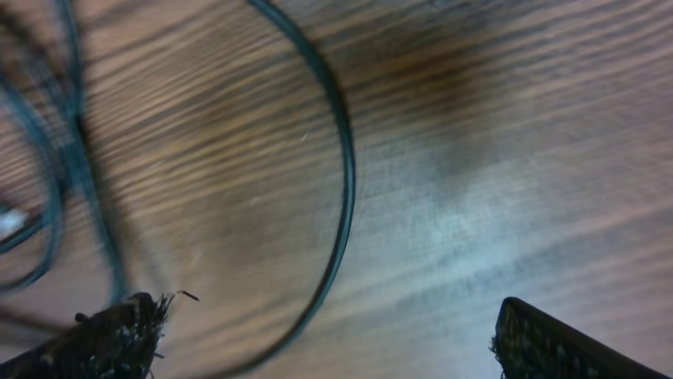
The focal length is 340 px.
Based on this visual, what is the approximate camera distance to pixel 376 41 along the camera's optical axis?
4.11 inches

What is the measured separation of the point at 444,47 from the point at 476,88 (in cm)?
1.7

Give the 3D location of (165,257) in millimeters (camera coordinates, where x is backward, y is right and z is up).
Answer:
(-156, -77, -32)

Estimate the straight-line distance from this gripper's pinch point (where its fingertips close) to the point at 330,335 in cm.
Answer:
7.8

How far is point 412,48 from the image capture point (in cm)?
10.4

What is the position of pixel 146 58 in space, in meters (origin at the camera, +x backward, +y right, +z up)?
(-0.116, -0.064, 0.044)

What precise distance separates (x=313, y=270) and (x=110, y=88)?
10.5 cm

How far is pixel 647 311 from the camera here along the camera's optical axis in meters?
0.13

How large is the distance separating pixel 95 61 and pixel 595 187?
0.588 feet

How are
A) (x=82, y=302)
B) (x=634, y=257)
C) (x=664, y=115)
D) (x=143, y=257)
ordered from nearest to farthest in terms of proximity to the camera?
(x=664, y=115) < (x=634, y=257) < (x=143, y=257) < (x=82, y=302)

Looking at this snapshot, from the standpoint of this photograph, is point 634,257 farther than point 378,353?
No

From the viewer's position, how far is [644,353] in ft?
0.47

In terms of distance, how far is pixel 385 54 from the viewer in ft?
0.35

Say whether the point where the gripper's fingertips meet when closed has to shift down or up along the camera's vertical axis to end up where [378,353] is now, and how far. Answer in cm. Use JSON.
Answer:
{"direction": "down", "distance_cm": 4.6}

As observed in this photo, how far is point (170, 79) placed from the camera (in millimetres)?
118

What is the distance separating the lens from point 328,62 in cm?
10.9

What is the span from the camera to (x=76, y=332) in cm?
6.9

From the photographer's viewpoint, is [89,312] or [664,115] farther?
[89,312]

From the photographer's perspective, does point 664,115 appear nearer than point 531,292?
Yes

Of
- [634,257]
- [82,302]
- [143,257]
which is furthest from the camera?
[82,302]

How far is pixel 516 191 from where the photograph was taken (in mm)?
119

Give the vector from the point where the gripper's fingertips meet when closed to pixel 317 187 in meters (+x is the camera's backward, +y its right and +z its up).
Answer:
(-0.035, -0.006, 0.035)

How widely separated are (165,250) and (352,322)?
0.09 metres

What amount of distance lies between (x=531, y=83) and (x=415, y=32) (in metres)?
0.04

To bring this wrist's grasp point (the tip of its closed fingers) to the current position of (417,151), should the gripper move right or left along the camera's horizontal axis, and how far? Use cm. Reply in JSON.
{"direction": "right", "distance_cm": 2.9}

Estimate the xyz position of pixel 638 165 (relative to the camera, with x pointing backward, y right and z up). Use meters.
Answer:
(-0.110, 0.100, 0.007)

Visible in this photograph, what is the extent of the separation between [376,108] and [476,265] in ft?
0.24
